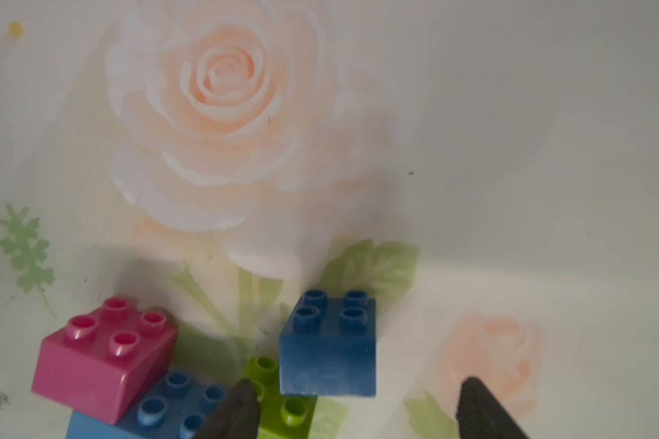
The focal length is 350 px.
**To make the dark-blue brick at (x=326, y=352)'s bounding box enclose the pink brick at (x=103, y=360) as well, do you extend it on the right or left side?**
left

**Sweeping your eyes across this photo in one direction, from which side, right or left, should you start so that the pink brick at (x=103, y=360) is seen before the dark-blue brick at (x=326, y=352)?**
left

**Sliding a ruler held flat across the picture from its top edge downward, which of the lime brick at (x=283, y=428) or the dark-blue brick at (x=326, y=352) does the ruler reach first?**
the dark-blue brick

